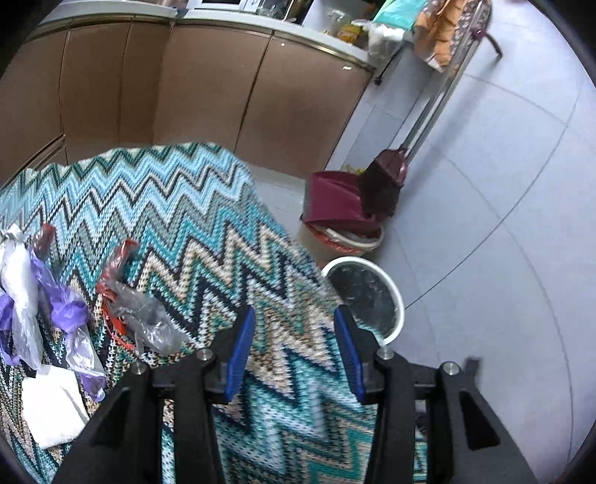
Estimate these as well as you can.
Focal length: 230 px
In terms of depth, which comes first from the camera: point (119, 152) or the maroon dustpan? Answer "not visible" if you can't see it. Point (119, 152)
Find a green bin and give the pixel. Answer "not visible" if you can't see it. not visible
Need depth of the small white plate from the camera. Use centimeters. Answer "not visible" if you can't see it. not visible
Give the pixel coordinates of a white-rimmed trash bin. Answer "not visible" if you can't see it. (387, 293)
